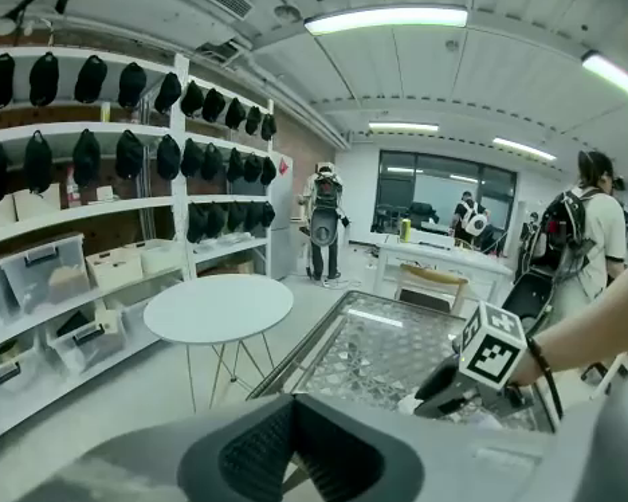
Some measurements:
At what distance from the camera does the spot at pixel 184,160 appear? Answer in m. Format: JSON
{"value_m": 1.114}
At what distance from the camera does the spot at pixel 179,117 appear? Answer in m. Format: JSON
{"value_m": 1.044}
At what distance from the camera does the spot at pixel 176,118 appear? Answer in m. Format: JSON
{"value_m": 1.030}
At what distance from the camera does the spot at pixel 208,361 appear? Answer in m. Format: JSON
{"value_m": 1.078}
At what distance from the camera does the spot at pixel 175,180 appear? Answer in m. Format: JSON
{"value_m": 1.105}
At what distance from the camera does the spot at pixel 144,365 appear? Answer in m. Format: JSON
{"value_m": 0.909}
